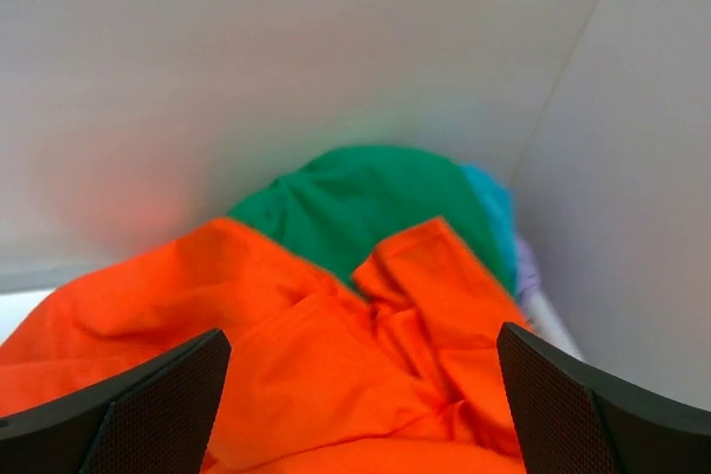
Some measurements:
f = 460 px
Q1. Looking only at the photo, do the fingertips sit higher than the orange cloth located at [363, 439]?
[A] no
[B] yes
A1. [B] yes

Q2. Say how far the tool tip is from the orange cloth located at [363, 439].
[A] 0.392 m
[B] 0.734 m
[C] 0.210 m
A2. [C] 0.210 m

